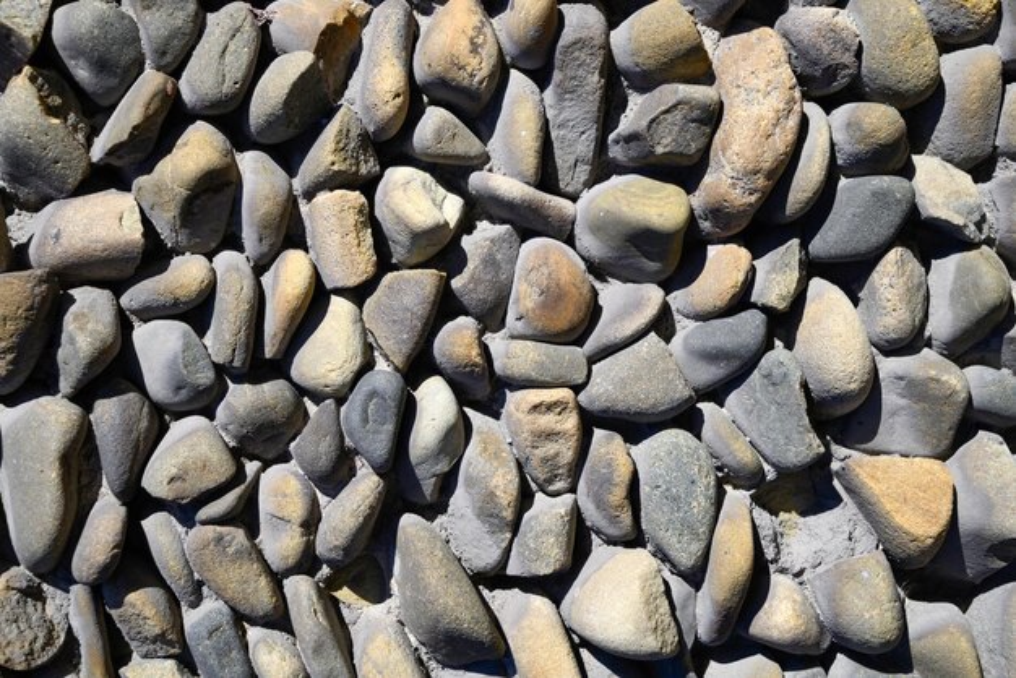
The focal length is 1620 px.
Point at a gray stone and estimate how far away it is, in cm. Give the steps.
Position in the image: (484, 498)
Opposite edges: (479, 573), (489, 417)
Size in pixels = sqrt((489 - 479)**2 + (573 - 417)**2) = 156 px
Physical size ~ 14.6 cm
Depth = focal length * physical size / size in pixels = 1620 * 14.6 / 156 = 151.6 cm
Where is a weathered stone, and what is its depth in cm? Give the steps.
Position in the image: (747, 130)
Opposite edges: (726, 234), (768, 28)
Size in pixels = sqrt((768 - 726)**2 + (234 - 28)**2) = 210 px
Physical size ~ 19.3 cm
Depth = focal length * physical size / size in pixels = 1620 * 19.3 / 210 = 148.9 cm
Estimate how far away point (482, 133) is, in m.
1.525
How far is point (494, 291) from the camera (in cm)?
151.8
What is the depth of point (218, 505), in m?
1.502
